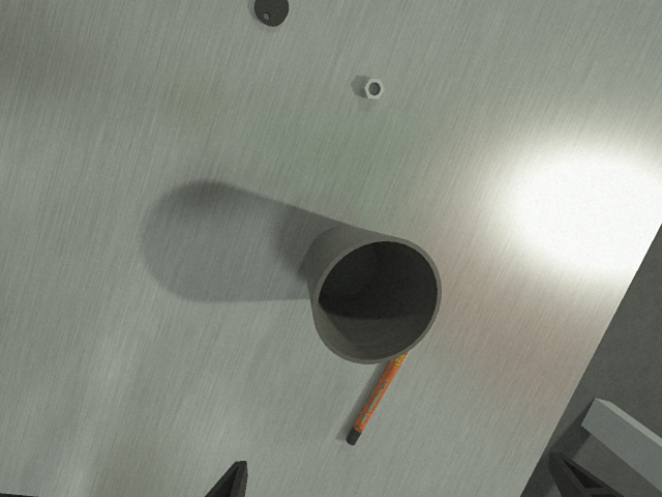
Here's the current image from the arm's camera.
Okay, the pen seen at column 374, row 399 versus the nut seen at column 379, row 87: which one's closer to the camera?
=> The nut.
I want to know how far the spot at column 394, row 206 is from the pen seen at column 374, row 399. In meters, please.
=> Around 0.162 m.
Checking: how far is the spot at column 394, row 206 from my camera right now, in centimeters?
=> Around 36.2 cm.
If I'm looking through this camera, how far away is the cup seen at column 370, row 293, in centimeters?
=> Around 36.0 cm.
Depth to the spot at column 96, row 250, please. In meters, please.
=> Around 0.314 m.
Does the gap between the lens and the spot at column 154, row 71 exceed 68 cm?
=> No.
